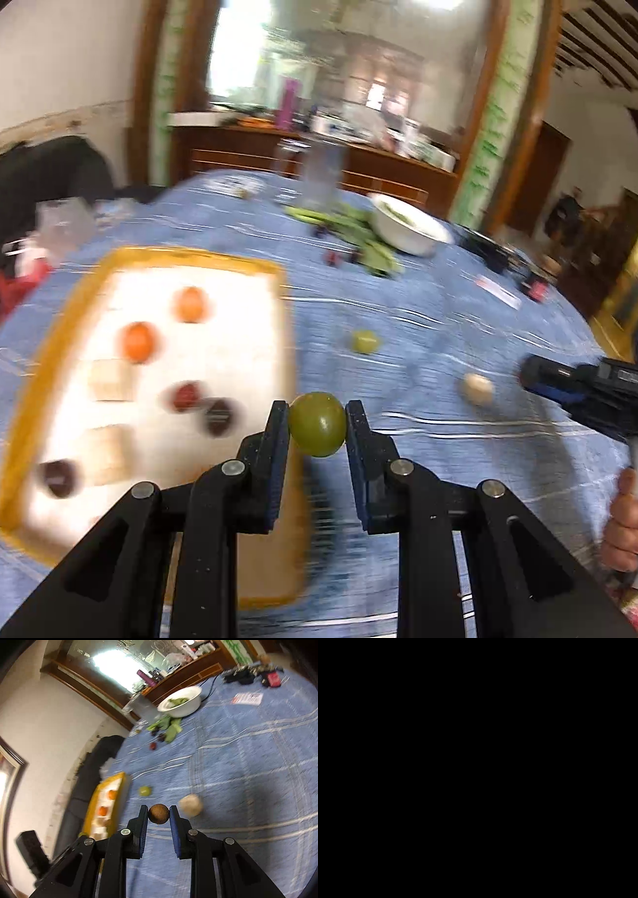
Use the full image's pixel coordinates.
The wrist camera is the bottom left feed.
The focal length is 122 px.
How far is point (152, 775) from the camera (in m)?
0.30
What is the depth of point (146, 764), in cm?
34.7
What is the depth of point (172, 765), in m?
0.26
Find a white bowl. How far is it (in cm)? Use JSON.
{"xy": [180, 699], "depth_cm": 32.7}
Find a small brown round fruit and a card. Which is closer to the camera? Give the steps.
Small brown round fruit: at (159, 814), depth ≈ 11.5 cm
Card: at (247, 698), depth ≈ 18.4 cm
Comparison: 11.5 < 18.4
Closer to the camera: small brown round fruit
